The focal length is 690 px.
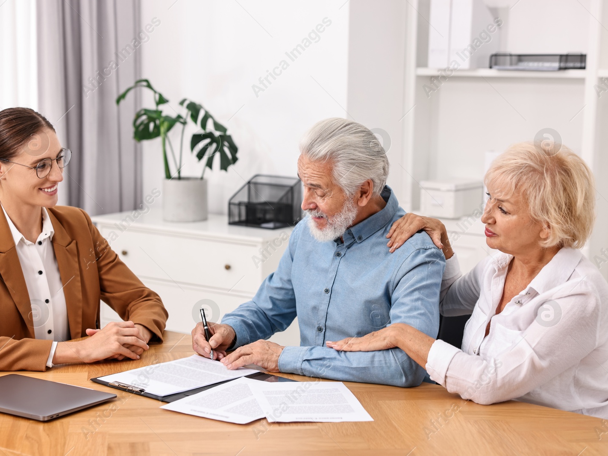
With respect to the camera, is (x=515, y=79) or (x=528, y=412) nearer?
(x=528, y=412)

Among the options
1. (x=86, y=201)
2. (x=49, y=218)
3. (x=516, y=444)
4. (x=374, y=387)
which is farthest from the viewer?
(x=86, y=201)

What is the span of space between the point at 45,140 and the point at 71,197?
6.32 feet

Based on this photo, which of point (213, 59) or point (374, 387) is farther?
point (213, 59)

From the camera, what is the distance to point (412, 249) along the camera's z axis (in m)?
1.81

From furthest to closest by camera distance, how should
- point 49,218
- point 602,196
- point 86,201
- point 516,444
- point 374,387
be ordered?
point 86,201, point 602,196, point 49,218, point 374,387, point 516,444

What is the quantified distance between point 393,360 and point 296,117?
2.20 metres

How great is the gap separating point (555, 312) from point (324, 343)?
25.5 inches

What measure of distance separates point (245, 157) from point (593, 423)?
8.82 feet

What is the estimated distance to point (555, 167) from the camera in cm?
164

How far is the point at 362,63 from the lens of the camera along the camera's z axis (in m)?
3.47

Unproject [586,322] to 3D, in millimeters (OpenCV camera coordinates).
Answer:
(629, 209, 1538)

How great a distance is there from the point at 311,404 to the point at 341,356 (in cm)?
20

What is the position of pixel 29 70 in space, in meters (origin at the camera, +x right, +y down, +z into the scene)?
(-1.47, -0.84, 3.64)

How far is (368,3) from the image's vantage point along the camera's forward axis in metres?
3.45

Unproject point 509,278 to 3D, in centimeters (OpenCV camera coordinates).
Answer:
(53, 13, 177)

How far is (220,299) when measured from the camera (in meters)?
3.44

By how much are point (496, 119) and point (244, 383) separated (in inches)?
100.0

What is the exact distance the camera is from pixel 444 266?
6.03ft

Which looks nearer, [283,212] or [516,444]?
[516,444]

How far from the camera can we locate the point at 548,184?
1.62 meters

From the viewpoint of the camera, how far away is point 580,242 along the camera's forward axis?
65.3 inches

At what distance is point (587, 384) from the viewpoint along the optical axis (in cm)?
162
